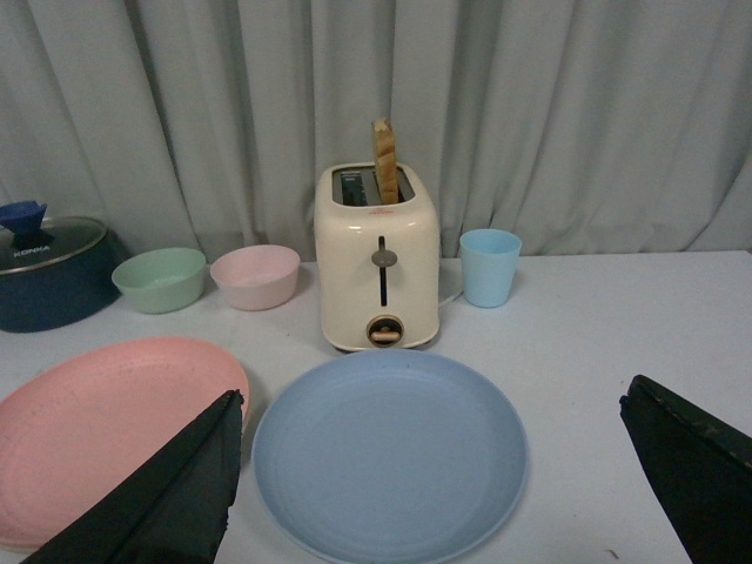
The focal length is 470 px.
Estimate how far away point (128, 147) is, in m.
0.595
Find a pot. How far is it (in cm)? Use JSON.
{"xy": [59, 264], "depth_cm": 55.6}
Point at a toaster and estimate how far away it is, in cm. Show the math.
Pixel: (377, 249)
Edge pixels: (317, 259), (439, 251)
Size in the image = sqrt((439 - 317)^2 + (259 - 251)^2) = 122 px
Real size: about 12.6 cm
Distance from the camera = focal length * real size / size in the image = 470 * 12.6 / 122 = 48.5 cm
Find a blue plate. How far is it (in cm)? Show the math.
Pixel: (390, 452)
Edge pixels: (253, 457), (526, 457)
Size in the image = 526 - 253 = 273 px
Real size: about 22.2 cm
Distance from the camera = focal length * real size / size in the image = 470 * 22.2 / 273 = 38.2 cm
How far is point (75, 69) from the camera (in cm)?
54.1
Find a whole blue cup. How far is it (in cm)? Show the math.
Pixel: (482, 261)
Edge pixels: (490, 229), (490, 307)
Size in the image = 307 - 229 = 78 px
Real size: about 10.2 cm
Distance from the camera = focal length * real size / size in the image = 470 * 10.2 / 78 = 61.5 cm
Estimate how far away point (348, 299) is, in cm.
48.3
